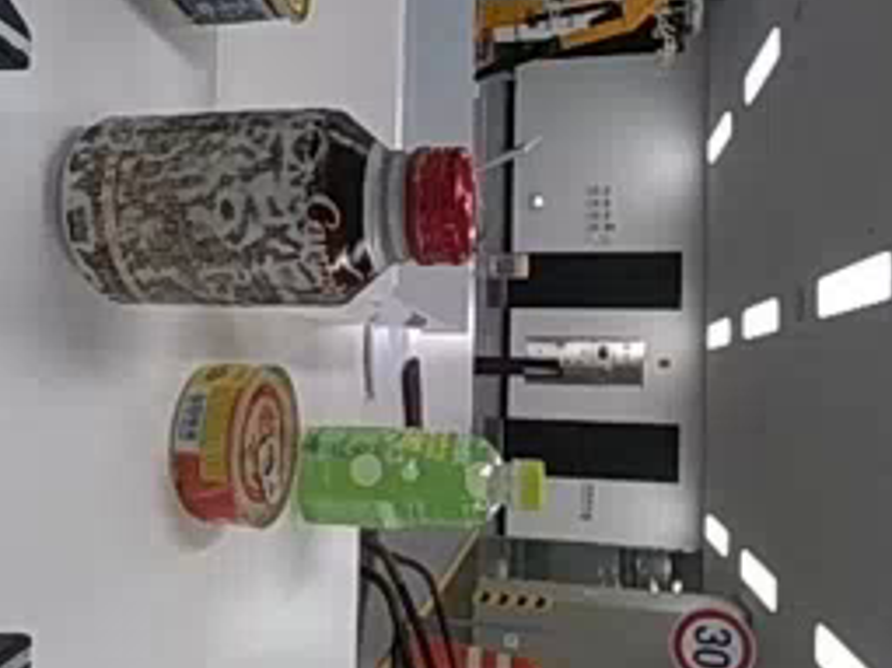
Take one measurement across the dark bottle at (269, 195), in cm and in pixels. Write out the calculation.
True span ≈ 9.9 cm
Edges: (269, 113), (269, 302)
Span in pixels = 302 − 113 = 189 px
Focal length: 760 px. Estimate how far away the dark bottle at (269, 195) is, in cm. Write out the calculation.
Distance = focal length × true span ÷ span in pixels = 760 × 9.9 ÷ 189 = 39.8 cm
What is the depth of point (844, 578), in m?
5.05
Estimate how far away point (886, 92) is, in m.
4.65
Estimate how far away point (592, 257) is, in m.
11.18
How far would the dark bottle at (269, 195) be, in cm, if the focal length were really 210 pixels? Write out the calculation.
Distance = focal length × true span ÷ span in pixels = 210 × 9.9 ÷ 189 = 11.0 cm
